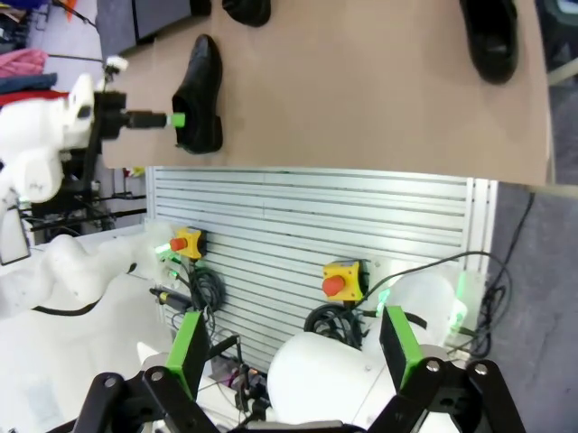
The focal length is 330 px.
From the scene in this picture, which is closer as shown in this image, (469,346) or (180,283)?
(469,346)

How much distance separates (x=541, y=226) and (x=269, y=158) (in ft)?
3.729

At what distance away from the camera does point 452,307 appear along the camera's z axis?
571 mm

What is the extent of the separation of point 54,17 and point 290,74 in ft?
17.591

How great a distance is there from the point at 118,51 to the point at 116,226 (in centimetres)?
229.4

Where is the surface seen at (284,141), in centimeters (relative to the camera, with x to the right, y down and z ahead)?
(-0.8, -15.4, 60.1)

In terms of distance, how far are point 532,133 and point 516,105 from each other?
0.048 metres

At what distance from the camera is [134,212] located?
4.145 ft

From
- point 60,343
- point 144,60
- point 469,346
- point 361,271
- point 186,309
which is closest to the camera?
point 469,346

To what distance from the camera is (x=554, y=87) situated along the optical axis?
3.032 feet

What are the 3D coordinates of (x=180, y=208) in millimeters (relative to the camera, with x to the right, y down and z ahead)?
(-344, -48, 1007)

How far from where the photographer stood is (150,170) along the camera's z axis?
1.070 metres

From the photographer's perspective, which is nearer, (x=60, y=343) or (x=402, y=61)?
(x=402, y=61)

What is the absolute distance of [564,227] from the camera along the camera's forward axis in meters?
0.976

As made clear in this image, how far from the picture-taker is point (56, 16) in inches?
128.88

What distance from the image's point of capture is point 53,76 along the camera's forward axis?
4.700 ft

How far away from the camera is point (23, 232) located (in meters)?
0.865

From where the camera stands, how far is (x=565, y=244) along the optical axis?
98.0cm

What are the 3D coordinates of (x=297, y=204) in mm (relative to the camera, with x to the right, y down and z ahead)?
(22, -46, 769)

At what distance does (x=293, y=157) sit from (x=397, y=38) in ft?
0.932

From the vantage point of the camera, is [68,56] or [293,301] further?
[68,56]

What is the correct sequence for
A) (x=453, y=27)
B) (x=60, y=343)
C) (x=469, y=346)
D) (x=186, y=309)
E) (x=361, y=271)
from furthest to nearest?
(x=60, y=343) → (x=186, y=309) → (x=361, y=271) → (x=469, y=346) → (x=453, y=27)

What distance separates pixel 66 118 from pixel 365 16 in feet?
1.695
